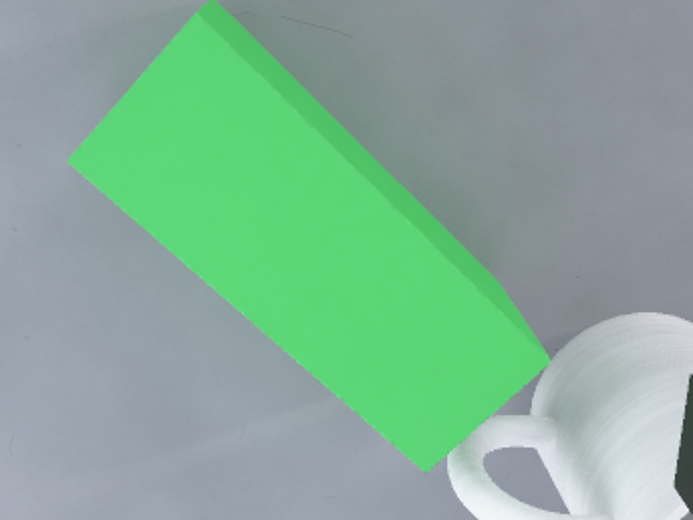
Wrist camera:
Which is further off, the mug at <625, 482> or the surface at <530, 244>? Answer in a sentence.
The surface at <530, 244> is more distant.

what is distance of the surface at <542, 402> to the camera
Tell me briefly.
Roughly 307 millimetres from the viewpoint.

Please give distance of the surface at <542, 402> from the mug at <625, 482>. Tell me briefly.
Best guess: 66 millimetres.

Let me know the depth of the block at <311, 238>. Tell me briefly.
228 millimetres.

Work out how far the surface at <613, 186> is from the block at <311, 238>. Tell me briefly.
roughly 113 millimetres

